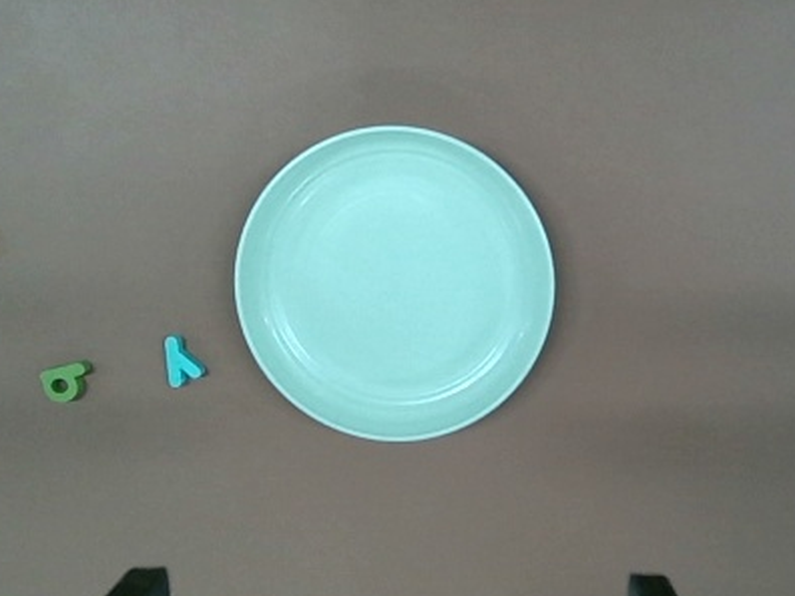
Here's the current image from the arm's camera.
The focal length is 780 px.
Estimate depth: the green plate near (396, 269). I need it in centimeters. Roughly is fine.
About 50 centimetres.
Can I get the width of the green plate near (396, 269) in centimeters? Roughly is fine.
About 20 centimetres.
